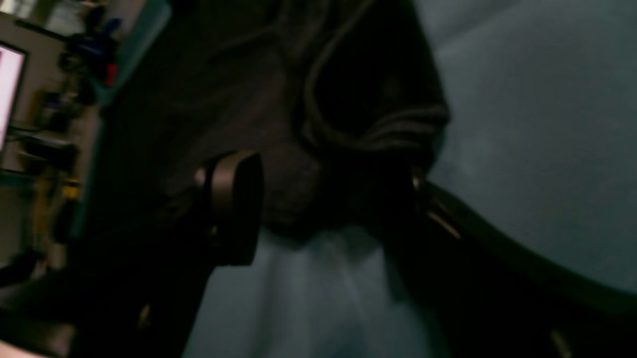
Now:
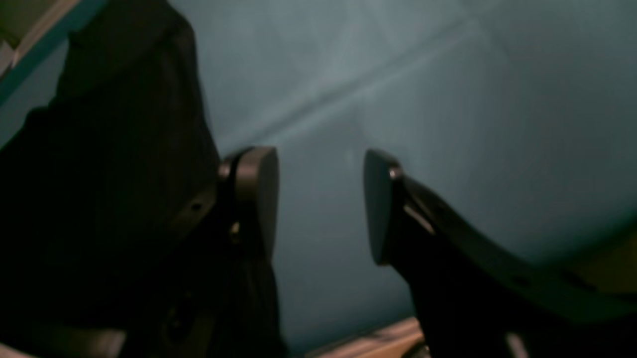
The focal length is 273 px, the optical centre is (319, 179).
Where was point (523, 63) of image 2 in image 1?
out of view
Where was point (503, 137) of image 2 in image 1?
out of view
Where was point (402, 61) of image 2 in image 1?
out of view
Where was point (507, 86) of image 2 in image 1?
out of view
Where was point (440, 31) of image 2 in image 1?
out of view
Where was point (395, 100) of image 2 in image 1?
out of view
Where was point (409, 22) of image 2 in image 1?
out of view
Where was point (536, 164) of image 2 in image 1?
out of view
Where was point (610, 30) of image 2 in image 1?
out of view
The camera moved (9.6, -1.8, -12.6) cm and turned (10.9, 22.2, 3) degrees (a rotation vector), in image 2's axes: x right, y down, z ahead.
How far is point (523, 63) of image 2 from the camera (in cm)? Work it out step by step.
Match in image 1: out of view, so can't triangulate
Estimated depth: about 20.3 cm
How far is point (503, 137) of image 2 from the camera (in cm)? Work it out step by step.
Match in image 1: out of view, so can't triangulate
Estimated depth: about 19.3 cm
